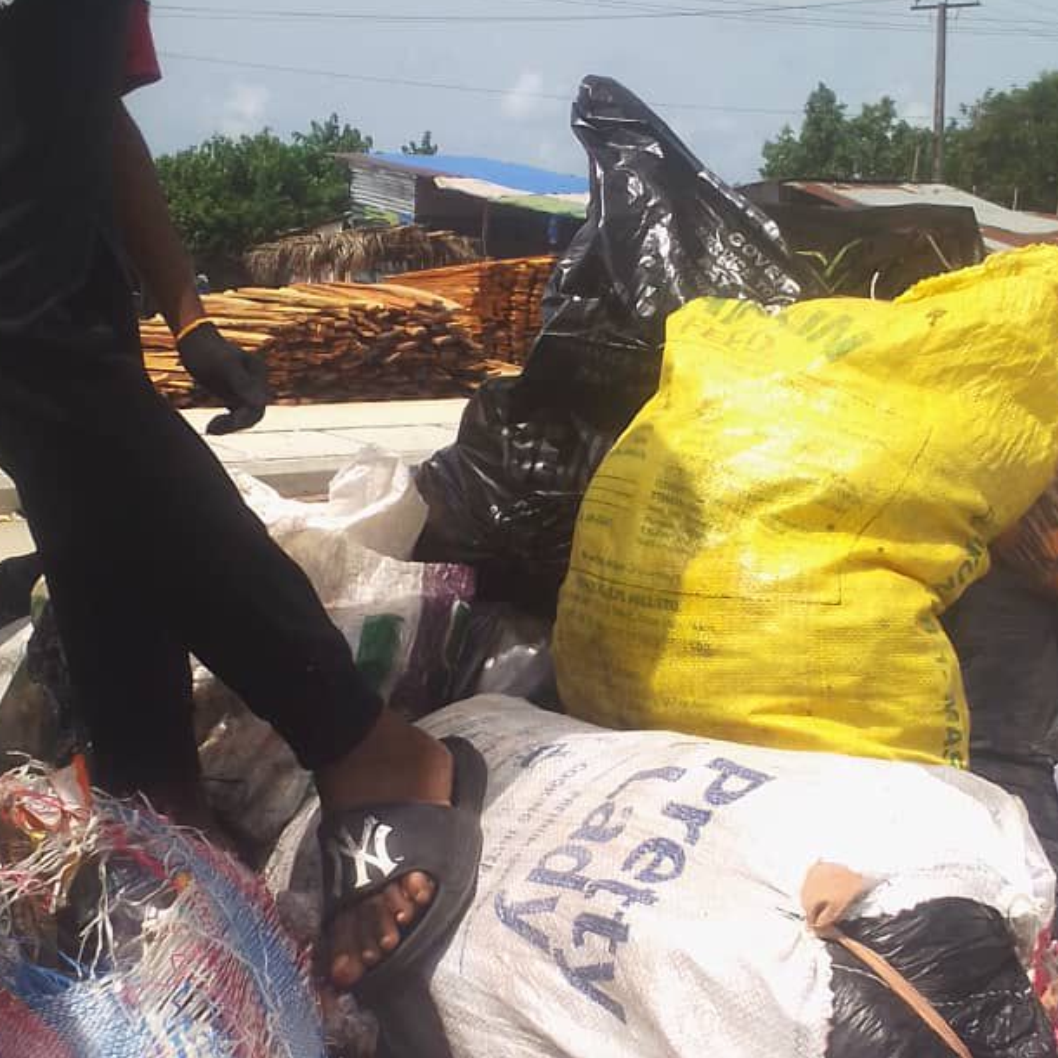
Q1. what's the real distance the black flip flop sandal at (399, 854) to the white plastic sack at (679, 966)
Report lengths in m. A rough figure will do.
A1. 0.4 metres

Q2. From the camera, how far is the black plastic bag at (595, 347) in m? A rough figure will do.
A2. 3.1 metres

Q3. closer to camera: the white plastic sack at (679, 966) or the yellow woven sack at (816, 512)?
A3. the white plastic sack

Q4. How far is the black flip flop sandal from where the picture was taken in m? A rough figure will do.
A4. 2.4 metres

